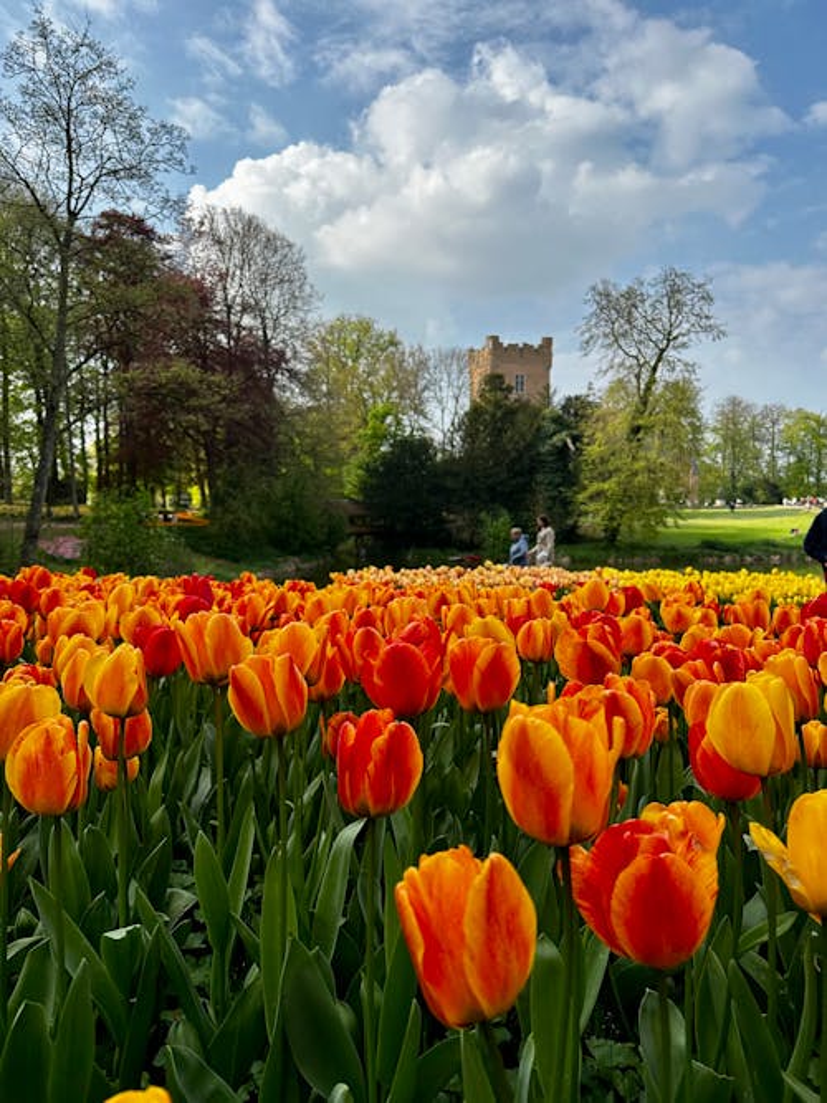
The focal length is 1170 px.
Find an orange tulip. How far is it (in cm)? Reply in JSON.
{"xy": [467, 933], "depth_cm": 48.6}
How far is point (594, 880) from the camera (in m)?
0.498
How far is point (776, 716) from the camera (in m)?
0.537
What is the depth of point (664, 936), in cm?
49.4
